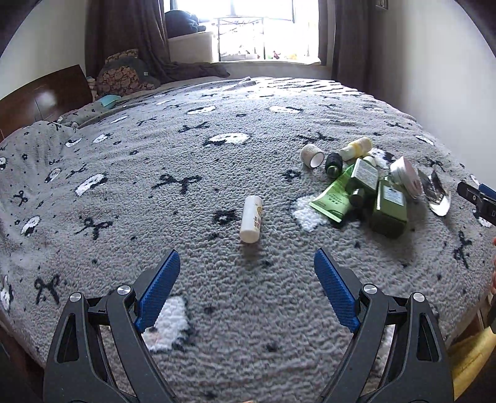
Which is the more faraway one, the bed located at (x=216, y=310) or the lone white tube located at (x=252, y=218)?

The lone white tube

